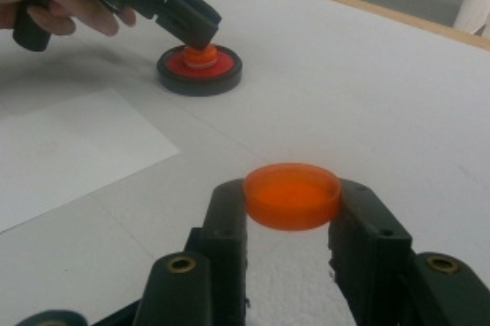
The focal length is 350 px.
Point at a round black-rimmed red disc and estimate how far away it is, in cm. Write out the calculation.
Pixel: (191, 81)
Edges: (157, 71), (240, 71)
Size in the image = 240 - 157 = 83 px
Physical size ≈ 6.5 cm
Distance from the camera = focal length · physical size / size in the image = 350 · 6.5 / 83 = 27.4 cm
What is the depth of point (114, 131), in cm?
23.6
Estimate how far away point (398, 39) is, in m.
0.37
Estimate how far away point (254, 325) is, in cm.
14.7
